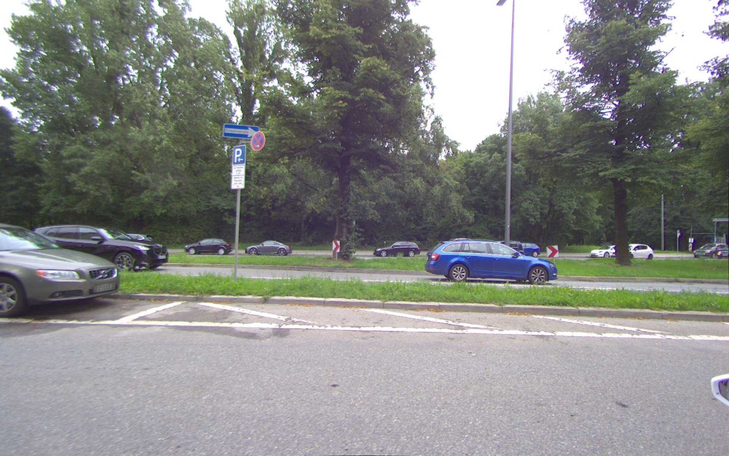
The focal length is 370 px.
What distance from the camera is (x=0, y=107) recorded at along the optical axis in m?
40.0

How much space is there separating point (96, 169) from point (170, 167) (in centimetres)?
658

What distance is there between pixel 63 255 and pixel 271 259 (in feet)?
35.1

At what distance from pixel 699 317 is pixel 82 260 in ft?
35.9

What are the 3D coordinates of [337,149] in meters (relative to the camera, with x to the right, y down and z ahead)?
(-1.44, -3.75, 18.00)

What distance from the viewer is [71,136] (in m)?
35.6

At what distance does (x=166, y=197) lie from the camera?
38606 mm

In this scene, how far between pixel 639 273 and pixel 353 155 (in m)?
14.2

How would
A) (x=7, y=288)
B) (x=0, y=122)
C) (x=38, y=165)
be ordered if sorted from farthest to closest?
1. (x=38, y=165)
2. (x=0, y=122)
3. (x=7, y=288)

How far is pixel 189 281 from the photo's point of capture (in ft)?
26.0

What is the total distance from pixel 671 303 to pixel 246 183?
1423 inches

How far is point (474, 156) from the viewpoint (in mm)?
46264

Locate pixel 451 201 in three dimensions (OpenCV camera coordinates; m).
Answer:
(9.52, -3.14, 42.17)

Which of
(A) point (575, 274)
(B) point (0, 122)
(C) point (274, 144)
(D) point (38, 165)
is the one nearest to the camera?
(A) point (575, 274)

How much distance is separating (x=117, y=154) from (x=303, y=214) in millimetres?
19259

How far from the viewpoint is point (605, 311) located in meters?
7.05

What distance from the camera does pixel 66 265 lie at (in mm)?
6320

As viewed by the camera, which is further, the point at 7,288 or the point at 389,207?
the point at 389,207

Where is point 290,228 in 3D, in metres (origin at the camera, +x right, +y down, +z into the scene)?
(-10.44, -0.26, 50.77)

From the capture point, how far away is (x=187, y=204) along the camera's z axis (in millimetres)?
39620

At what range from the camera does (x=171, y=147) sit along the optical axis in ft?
115

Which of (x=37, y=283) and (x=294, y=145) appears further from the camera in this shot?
(x=294, y=145)

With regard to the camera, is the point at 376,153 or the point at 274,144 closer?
the point at 376,153
